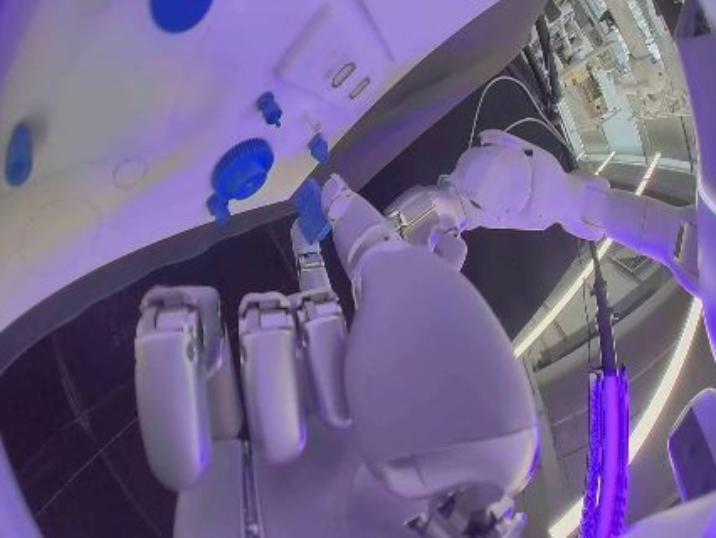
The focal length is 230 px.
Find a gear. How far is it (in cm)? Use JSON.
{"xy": [239, 170], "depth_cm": 16.6}
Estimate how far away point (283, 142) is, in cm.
20.7
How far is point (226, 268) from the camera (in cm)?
67.8
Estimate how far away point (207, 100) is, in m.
0.100
